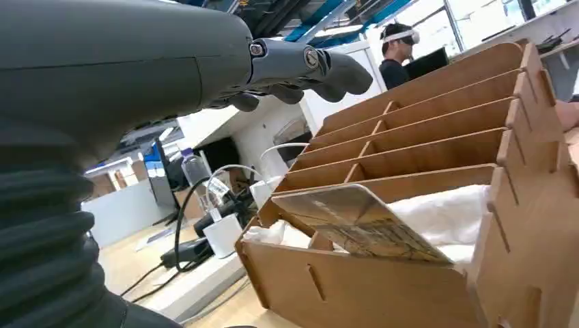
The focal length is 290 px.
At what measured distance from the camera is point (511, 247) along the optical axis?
4.68 inches

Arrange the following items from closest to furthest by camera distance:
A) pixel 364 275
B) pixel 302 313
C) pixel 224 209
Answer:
1. pixel 364 275
2. pixel 302 313
3. pixel 224 209

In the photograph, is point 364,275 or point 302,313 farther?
point 302,313

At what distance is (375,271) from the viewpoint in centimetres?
13.5

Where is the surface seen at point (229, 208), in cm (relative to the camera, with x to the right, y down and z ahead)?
(-9.1, 5.9, 40.7)

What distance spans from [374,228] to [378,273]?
3.8 centimetres

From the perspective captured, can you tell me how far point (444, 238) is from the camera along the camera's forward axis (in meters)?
0.131

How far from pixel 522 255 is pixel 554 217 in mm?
52

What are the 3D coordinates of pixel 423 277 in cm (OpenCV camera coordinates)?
(5.1, 4.4, 11.4)

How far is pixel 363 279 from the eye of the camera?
14.3 centimetres

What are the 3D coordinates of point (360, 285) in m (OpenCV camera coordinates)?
(0.033, 0.061, 0.148)

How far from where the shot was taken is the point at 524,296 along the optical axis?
11.9 centimetres

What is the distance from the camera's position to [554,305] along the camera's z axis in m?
0.138

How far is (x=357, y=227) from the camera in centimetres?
11.2

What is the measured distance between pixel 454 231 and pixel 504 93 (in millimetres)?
109

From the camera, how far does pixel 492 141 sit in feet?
0.514

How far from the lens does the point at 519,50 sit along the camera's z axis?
0.597 ft

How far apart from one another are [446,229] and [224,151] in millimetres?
903

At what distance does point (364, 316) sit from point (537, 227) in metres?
0.096

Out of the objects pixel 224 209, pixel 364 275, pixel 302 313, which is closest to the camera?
pixel 364 275

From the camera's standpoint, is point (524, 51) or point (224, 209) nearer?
point (524, 51)

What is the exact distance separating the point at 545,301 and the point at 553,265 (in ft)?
0.078

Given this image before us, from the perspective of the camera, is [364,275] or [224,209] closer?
[364,275]
